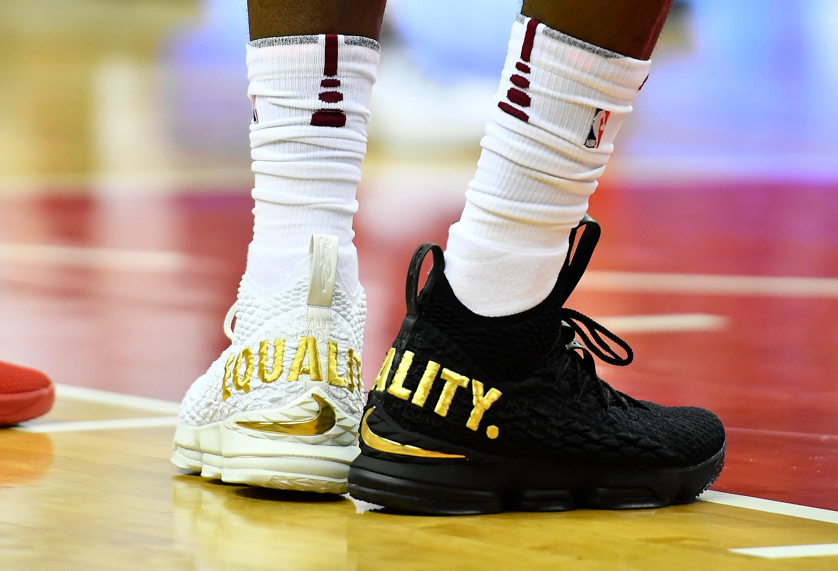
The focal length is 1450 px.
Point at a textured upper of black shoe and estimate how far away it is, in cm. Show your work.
Pixel: (530, 391)
Edge pixels: (395, 351), (722, 447)
Size in pixels = sqrt((722 - 395)^2 + (447 - 351)^2) = 341 px
Real size ≈ 29.4 cm
Distance from the camera = focal length * real size / size in pixels = 1450 * 29.4 / 341 = 125.0 cm
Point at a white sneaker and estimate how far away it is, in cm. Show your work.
Pixel: (282, 385)
Edge pixels: (242, 480), (335, 236)
Size in pixels = sqrt((335 - 242)^2 + (480 - 236)^2) = 261 px
Real size ≈ 23.7 cm
Distance from the camera = focal length * real size / size in pixels = 1450 * 23.7 / 261 = 131.7 cm
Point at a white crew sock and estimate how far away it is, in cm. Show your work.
Pixel: (538, 166)
Edge pixels: (483, 314), (583, 43)
Size in pixels = sqrt((583 - 483)^2 + (314 - 43)^2) = 289 px
Real size ≈ 24.6 cm
Distance from the camera = focal length * real size / size in pixels = 1450 * 24.6 / 289 = 123.4 cm
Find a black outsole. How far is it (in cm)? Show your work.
Pixel: (522, 487)
Edge pixels: (348, 484), (716, 477)
Size in pixels = sqrt((716 - 348)^2 + (484 - 477)^2) = 368 px
Real size ≈ 31.6 cm
Distance from the camera = focal length * real size / size in pixels = 1450 * 31.6 / 368 = 124.5 cm
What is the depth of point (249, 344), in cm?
133.5
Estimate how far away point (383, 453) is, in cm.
122.5
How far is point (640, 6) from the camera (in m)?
1.193
